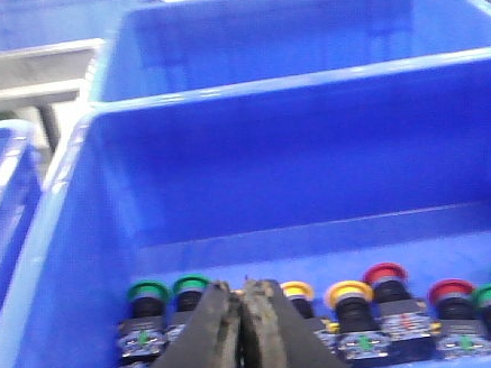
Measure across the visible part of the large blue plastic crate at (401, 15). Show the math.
Physical size ~ 41.8 cm
Edge pixels: (103, 57), (488, 3)
Apparent size = sqrt((488 - 103)**2 + (57 - 3)**2) = 389 px
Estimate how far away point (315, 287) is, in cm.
50.0
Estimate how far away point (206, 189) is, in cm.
53.1
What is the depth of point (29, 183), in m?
0.45
